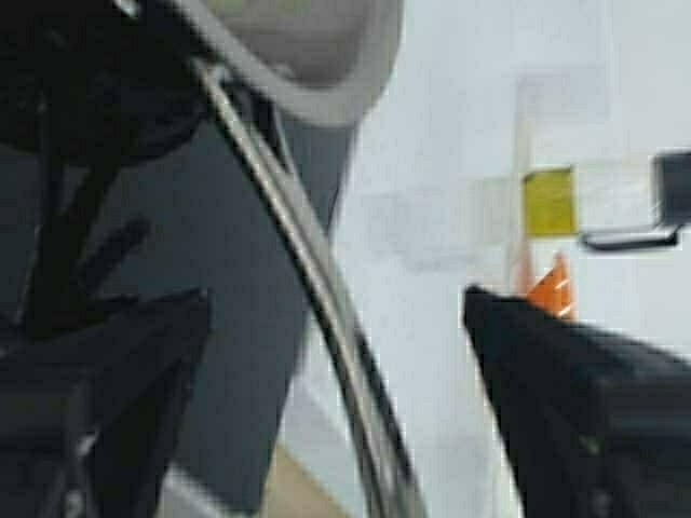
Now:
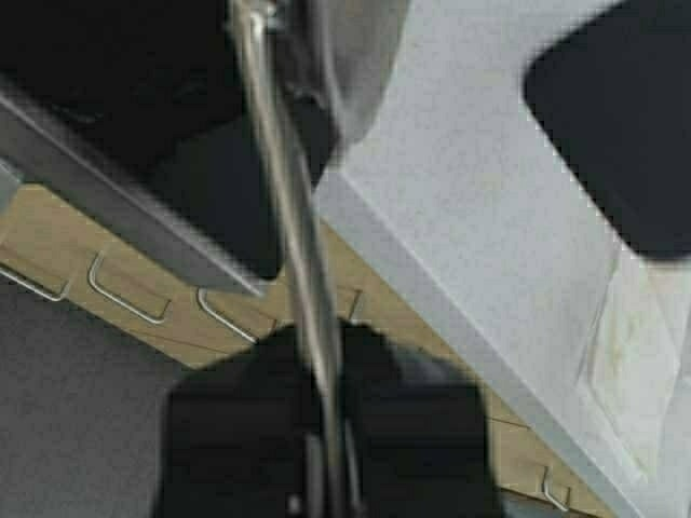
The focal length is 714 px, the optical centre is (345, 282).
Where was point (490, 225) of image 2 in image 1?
[427, 395]
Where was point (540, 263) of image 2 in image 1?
[464, 428]
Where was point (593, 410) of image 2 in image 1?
out of view
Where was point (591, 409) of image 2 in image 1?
out of view
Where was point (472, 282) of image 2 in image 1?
[418, 455]
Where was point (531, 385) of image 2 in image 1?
out of view
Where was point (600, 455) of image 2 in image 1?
out of view
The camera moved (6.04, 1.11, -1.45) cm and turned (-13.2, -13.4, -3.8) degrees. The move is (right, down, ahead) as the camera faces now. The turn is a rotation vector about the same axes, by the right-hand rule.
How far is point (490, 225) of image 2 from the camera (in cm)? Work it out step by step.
Same point in image 1: (427, 395)
Lens distortion: small
Without the rotation = (427, 395) rotated by (13.2, 13.4, 3.8) degrees = (600, 242)
Parallax in x = 600 - 490 = 110 px
Pixels from centre = 600 - 345 = 255 px
Depth = (focal length * move right - pixels from centre * move ahead) / parallax = (714 * 6.04 - 255 * (-1.45)) / 110 = (4312.56 - (-369.75)) / 110 = 4682.31 / 110 = 42.6 cm
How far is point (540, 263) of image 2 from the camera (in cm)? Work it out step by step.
Same point in image 1: (464, 428)
Lens distortion: small
Without the rotation = (464, 428) rotated by (13.2, 13.4, 3.8) degrees = (637, 279)
Parallax in x = 637 - 540 = 97 px
Pixels from centre = 637 - 345 = 292 px
Depth = (focal length * move right - pixels from centre * move ahead) / parallax = (714 * 6.04 - 292 * (-1.45)) / 97 = (4312.56 - (-423.4)) / 97 = 4735.96 / 97 = 48.8 cm
